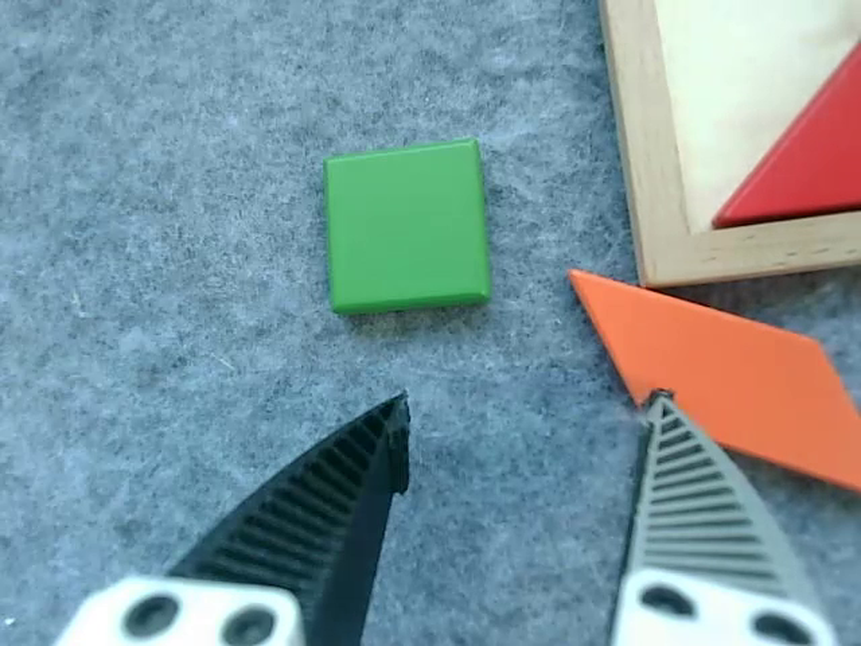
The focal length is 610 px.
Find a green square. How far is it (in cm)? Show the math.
Position in the image: (405, 225)
Endpoints: (327, 234), (486, 219)
Size in the image = √((486 − 327)² + (234 − 219)²) = 160 px
Physical size ≈ 3.4 cm
Depth = focal length × physical size / size in the image = 610 × 3.4 / 160 = 13.0 cm
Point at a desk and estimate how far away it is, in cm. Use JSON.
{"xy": [163, 337], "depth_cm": 14.4}
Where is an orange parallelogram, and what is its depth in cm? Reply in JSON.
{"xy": [732, 377], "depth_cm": 11.7}
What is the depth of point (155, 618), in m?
0.07
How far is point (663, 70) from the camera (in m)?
0.13
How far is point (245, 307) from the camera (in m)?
0.14
